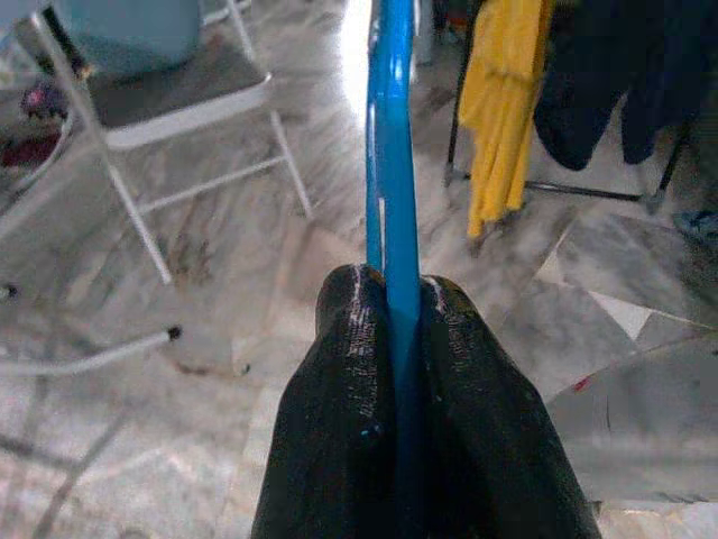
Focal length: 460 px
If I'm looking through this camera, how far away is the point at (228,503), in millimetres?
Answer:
788
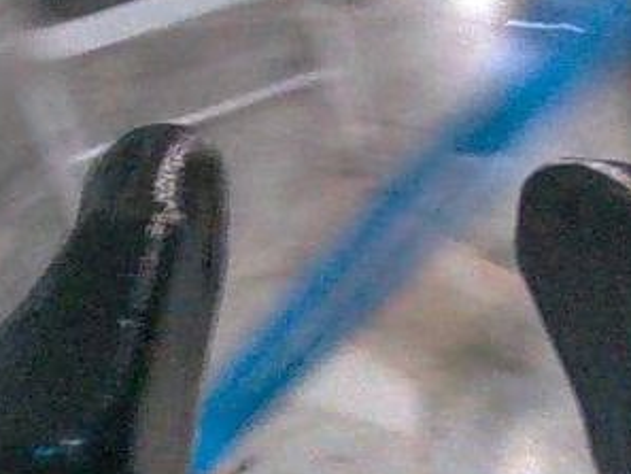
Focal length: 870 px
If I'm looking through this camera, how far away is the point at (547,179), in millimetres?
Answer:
100
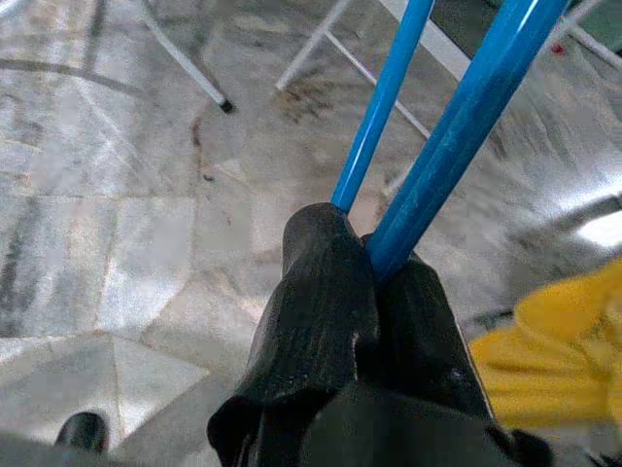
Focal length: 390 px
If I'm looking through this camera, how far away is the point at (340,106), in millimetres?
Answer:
1090
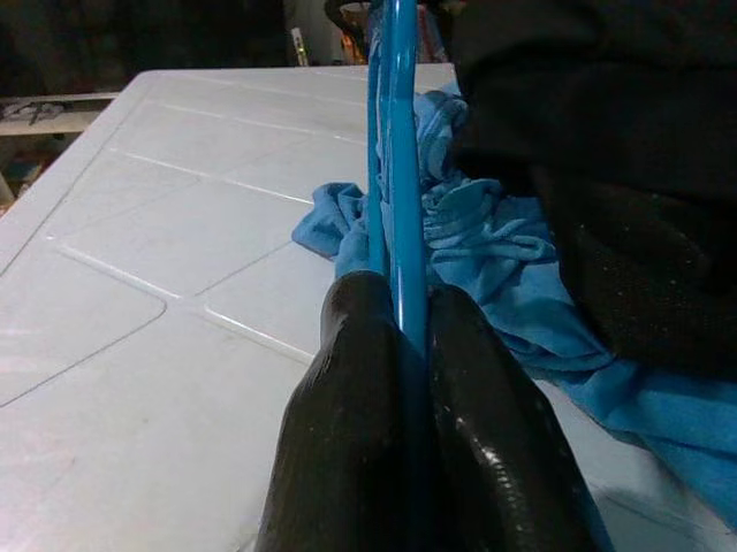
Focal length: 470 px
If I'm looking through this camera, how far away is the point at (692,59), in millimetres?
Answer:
172
